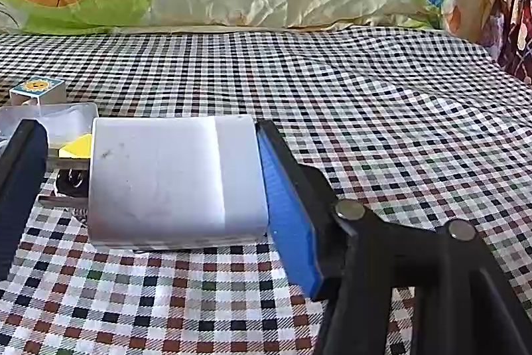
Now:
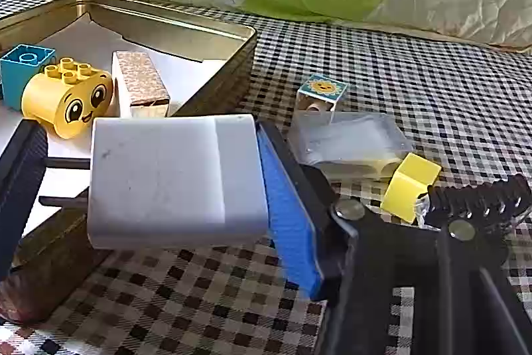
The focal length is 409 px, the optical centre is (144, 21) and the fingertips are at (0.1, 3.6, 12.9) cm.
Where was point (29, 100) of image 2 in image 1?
out of view
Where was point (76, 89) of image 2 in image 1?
out of view
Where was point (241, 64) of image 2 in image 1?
out of view
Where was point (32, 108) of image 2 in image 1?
out of view
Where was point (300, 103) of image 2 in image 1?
[14, 102]
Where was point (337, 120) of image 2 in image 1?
[43, 113]
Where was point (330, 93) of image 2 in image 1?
[39, 89]
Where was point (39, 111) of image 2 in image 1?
out of view
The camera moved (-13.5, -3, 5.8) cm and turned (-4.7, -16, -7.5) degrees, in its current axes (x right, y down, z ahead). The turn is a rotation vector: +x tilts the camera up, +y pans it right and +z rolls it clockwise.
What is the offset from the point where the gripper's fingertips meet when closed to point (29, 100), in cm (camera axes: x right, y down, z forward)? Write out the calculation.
Same point in image 1: out of view, so can't triangulate
Depth ~ 25.6 cm
Right of the camera ~ -7.5 cm
Down from the camera ~ 5.2 cm
From the fingertips = (right, down, depth) - fingertips = (-7.5, 5.2, 25.6) - (0.1, 3.6, 12.9) = (-7.6, 1.6, 12.7) cm
Between the fingers? no
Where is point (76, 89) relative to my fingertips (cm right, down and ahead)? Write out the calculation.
Same point in image 1: out of view, so can't triangulate
Depth ~ 25.7 cm
Right of the camera = (x - centre x) * depth / focal length = (76 - 144) * 25.7 / 409 = -4.3 cm
Down from the camera = (y - centre y) * depth / focal length = (89 - 21) * 25.7 / 409 = 4.3 cm
From the fingertips = (right, down, depth) - fingertips = (-4.3, 4.3, 25.7) - (0.1, 3.6, 12.9) = (-4.4, 0.7, 12.8) cm
Between the fingers? no
